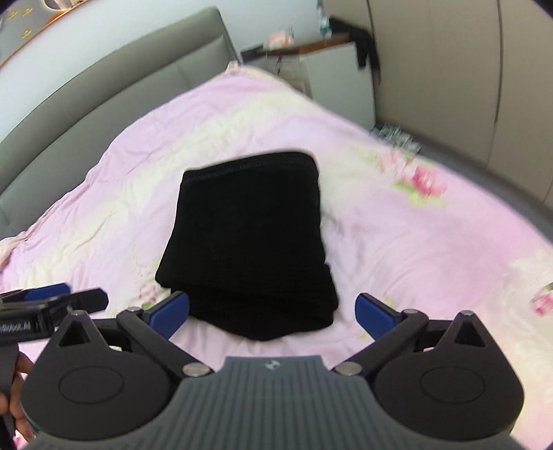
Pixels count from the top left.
Q: Does the spot at pixel [313, 73] appear deeper in the image than the spot at pixel [322, 328]?
A: Yes
Q: Pick the nearer of the spot at pixel [83, 91] and the spot at pixel [401, 50].
A: spot at pixel [83, 91]
Q: distance the spot at pixel [313, 73] and the spot at pixel [195, 263]
Give it in m. No need to be exact. Just the number.
A: 1.26
Q: Let me know whether the spot at pixel [195, 263] is farther from the camera than 0.9 meters.
A: No
